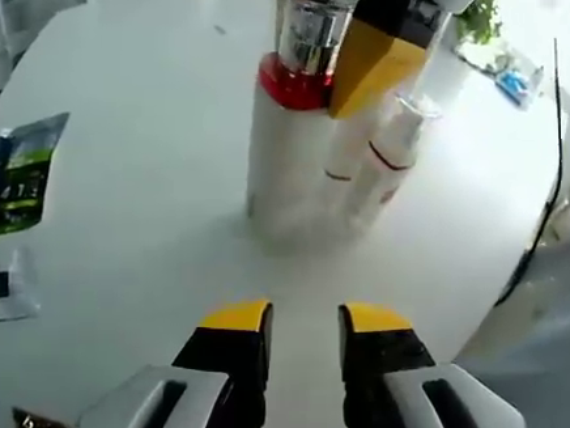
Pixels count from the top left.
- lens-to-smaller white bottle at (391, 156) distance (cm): 15.5
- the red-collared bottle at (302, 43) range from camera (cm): 9.6
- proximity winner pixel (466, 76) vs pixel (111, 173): pixel (111, 173)
